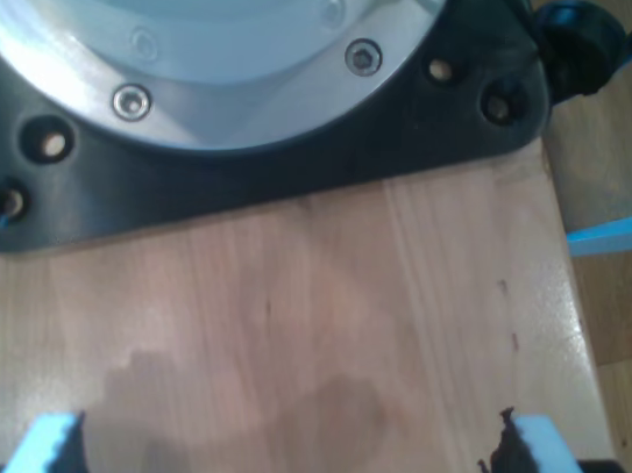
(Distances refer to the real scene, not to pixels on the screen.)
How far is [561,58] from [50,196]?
0.13 m

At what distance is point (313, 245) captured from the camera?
0.18 metres

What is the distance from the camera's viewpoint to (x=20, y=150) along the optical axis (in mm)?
168

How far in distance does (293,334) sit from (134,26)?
0.09 m

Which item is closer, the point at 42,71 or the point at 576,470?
the point at 576,470

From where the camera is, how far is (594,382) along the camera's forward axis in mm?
181

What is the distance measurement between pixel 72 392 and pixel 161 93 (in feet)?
0.25

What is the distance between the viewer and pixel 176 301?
0.17 meters

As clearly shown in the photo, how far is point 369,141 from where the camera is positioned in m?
0.16

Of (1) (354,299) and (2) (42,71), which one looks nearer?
(2) (42,71)

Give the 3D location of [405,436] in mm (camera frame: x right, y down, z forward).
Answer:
(22, 50, 176)

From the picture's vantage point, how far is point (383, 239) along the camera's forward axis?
0.586 ft

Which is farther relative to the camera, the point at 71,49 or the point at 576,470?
the point at 71,49

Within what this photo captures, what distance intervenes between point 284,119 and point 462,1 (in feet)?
0.16

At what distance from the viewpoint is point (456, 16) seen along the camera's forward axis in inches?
6.38

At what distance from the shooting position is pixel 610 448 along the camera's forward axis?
0.18 metres

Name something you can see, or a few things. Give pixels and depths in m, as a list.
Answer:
- wooden tabletop (306,312): 0.176 m

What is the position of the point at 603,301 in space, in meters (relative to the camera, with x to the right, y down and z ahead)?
(0.394, 0.090, 0.985)
